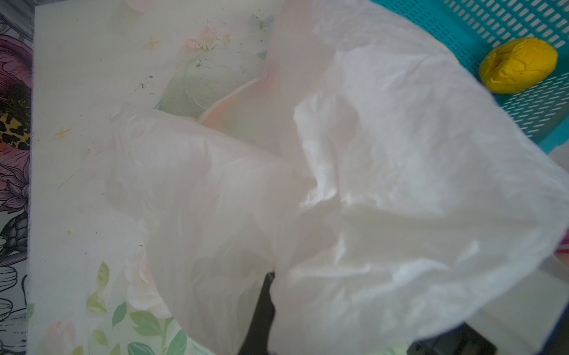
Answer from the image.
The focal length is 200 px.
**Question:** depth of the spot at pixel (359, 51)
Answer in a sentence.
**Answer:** The range from the camera to the spot at pixel (359, 51) is 78 mm.

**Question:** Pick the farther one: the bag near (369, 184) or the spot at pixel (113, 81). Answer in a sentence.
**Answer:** As for the bag near (369, 184) and the spot at pixel (113, 81), the farther away is the spot at pixel (113, 81).

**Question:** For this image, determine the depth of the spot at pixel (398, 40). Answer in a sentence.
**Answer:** The estimated depth of the spot at pixel (398, 40) from the camera is 83 mm.

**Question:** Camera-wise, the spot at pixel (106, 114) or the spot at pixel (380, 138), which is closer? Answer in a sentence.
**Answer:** Looking at the spot at pixel (106, 114) and the spot at pixel (380, 138), what sits nearer the lens is the spot at pixel (380, 138).

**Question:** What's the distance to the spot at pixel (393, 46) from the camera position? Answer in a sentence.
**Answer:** From where the picture was taken, the spot at pixel (393, 46) is about 80 mm away.

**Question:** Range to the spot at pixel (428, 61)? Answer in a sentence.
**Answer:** The spot at pixel (428, 61) appears at a camera distance of 77 mm.

